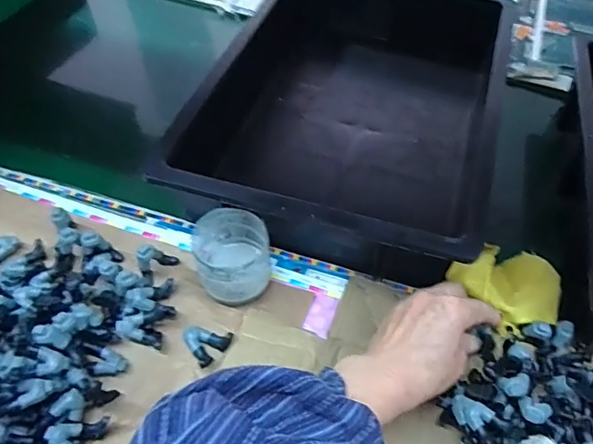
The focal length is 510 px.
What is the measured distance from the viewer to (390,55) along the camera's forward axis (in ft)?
2.407

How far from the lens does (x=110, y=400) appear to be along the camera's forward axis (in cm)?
42.1

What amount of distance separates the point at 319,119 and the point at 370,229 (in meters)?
0.266

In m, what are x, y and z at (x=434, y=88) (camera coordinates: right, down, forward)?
(0.191, -0.181, 0.682)

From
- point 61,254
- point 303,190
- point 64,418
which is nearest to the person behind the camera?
point 64,418

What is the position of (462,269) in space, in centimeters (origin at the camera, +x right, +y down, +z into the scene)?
(15.1, 4.3, 44.0)

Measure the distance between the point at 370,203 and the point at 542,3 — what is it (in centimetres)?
56.6

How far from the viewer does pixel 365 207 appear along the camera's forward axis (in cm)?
55.3

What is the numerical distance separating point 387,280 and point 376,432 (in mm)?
218

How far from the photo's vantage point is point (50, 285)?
48.6cm

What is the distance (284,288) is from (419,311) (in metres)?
0.148

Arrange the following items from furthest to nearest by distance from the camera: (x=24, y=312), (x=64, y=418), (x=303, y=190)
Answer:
(x=303, y=190)
(x=24, y=312)
(x=64, y=418)

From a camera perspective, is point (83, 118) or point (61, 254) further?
point (83, 118)

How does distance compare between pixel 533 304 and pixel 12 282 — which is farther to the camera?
pixel 12 282

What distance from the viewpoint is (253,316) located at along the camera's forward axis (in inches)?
18.32

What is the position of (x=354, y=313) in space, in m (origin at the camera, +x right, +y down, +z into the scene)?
(0.055, 0.085, 0.458)

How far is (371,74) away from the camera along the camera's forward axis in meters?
0.709

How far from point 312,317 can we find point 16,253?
11.26 inches

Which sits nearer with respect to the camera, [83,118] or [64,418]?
[64,418]

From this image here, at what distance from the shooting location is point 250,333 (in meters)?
0.450

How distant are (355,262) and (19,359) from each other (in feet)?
0.970

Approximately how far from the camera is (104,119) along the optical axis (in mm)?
822

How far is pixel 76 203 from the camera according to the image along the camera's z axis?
1.850ft
